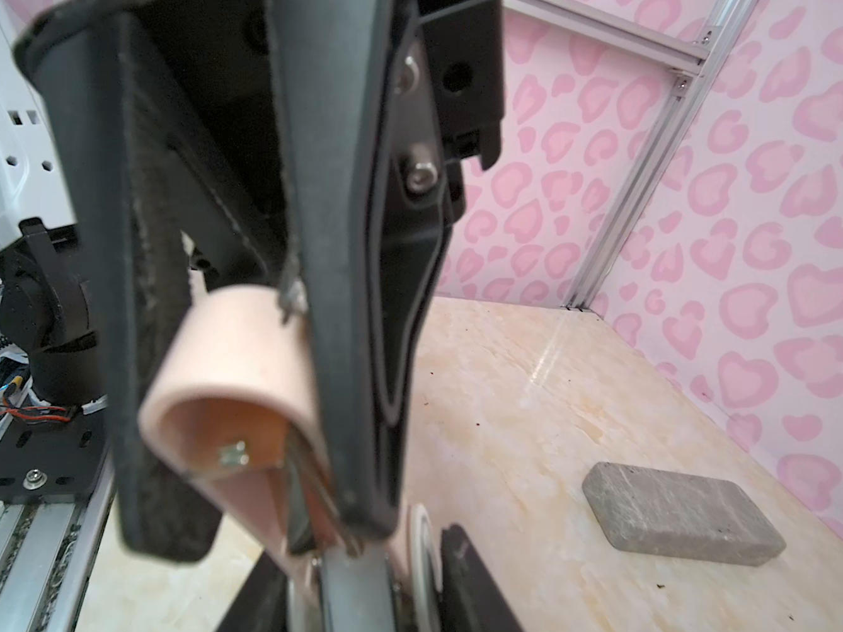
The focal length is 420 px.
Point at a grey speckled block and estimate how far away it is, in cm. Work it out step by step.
Position in the image: (665, 513)
Endpoints: (588, 502), (777, 531)
Apparent size = √((777 − 588)² + (531 − 502)²) = 191 px
Real size ≈ 16.7 cm
Depth = focal length × real size / apparent size = 420 × 16.7 / 191 = 36.7 cm
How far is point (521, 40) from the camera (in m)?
0.60
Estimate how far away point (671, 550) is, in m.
0.37
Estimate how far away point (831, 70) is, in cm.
51.9
